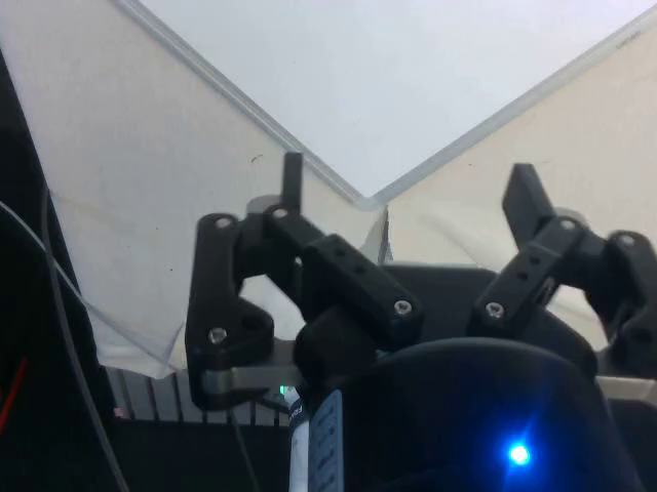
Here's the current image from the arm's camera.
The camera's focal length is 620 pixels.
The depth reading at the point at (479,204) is 69.1 cm.
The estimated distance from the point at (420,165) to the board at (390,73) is 11.4 cm.
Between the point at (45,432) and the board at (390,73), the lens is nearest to the board at (390,73).
